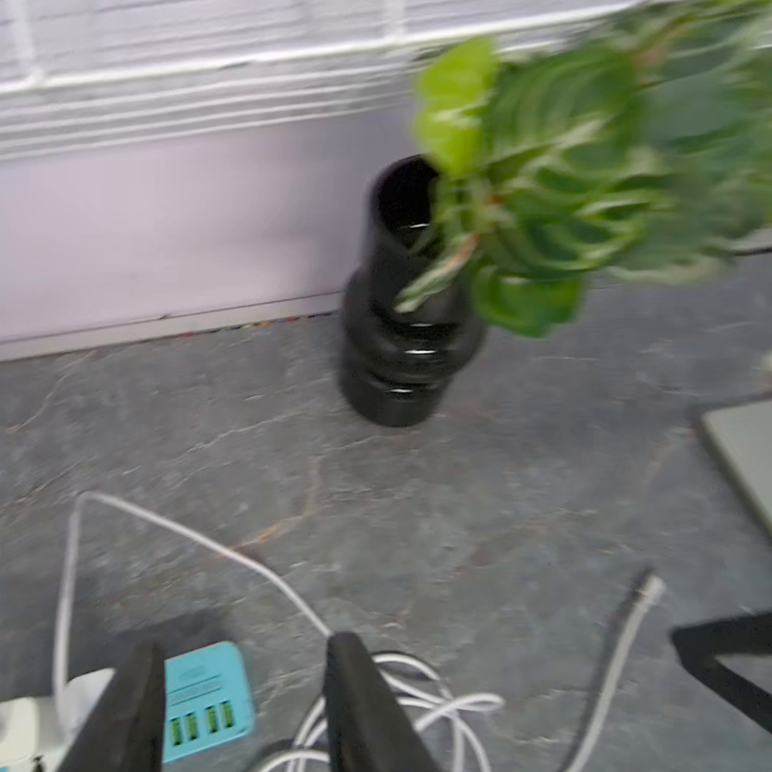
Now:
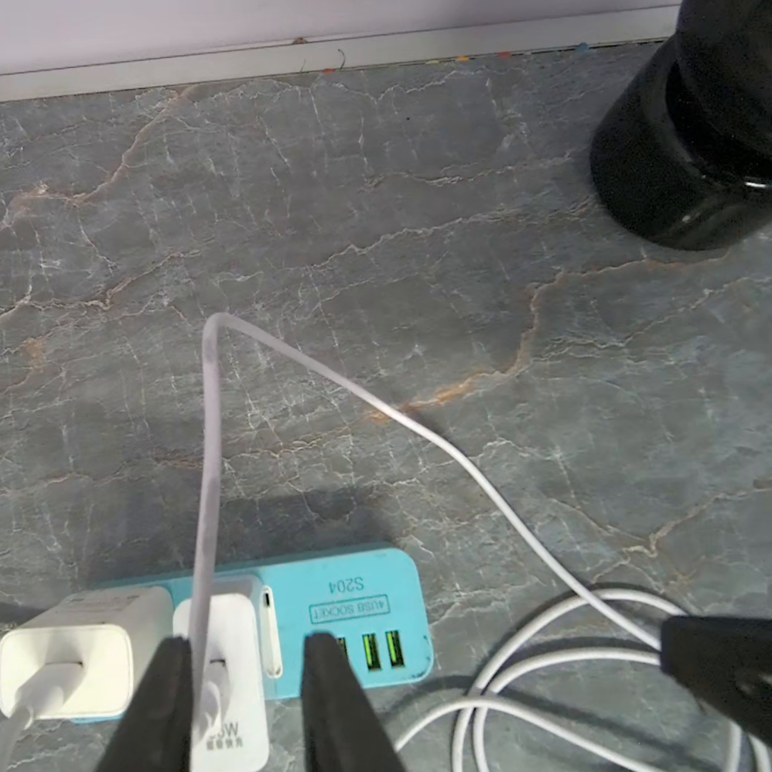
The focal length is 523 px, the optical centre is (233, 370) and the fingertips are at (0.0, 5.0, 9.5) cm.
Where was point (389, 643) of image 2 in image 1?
[223, 711]
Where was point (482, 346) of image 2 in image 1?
[284, 500]
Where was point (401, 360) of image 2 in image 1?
[233, 515]
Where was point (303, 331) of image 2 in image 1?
[170, 503]
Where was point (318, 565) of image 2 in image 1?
[174, 661]
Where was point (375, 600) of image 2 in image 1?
[213, 680]
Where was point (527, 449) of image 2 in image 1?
[317, 566]
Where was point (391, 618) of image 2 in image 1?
[223, 692]
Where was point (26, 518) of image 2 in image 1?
out of view
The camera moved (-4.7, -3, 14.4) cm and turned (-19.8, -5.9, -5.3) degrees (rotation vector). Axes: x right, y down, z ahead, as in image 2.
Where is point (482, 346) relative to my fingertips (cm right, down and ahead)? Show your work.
Match in image 1: (284, 500)
Lens distortion: small
Without the rotation = (284, 500) rotated by (19.8, 5.9, 5.3) degrees = (334, 324)
Shift in x = 334 − 482 = -148 px
Pixels from centre = 334 − 233 = 101 px
Depth = (focal length × move right − pixels from centre × move ahead) / shift = (523 × (-4.7) − 101 × 14.4) / (-148) = (-2458.1 − 1454.4) / (-148) = -3912.5 / (-148) = 26.4 cm
Right of the camera = (x − centre x) × depth / focal length = (482 − 233) × 26.4 / 523 = 12.6 cm
Down from the camera = (y − centre y) × depth / focal length = (346 − 370) × 26.4 / 523 = -1.2 cm
From the fingertips = (right, down, depth) − fingertips = (12.6, -1.2, 26.4) − (0.0, 5.0, 9.5) = (12.6, -6.2, 16.9) cm
Between the fingers? no
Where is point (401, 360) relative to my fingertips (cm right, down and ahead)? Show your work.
Match in image 1: (233, 515)
Lens distortion: small
Without the rotation = (233, 515) rotated by (19.8, 5.9, 5.3) degrees = (282, 333)
Shift in x = 282 − 401 = -119 px
Pixels from centre = 282 − 233 = 49 px
Depth = (focal length × move right − pixels from centre × move ahead) / shift = (523 × (-4.7) − 49 × 14.4) / (-119) = (-2458.1 − 705.6) / (-119) = -3163.7 / (-119) = 26.6 cm
Right of the camera = (x − centre x) × depth / focal length = (401 − 233) × 26.6 / 523 = 8.5 cm
Down from the camera = (y − centre y) × depth / focal length = (360 − 370) × 26.6 / 523 = -0.5 cm
From the fingertips = (right, down, depth) − fingertips = (8.5, -0.5, 26.6) − (0.0, 5.0, 9.5) = (8.5, -5.5, 17.1) cm
Between the fingers? no
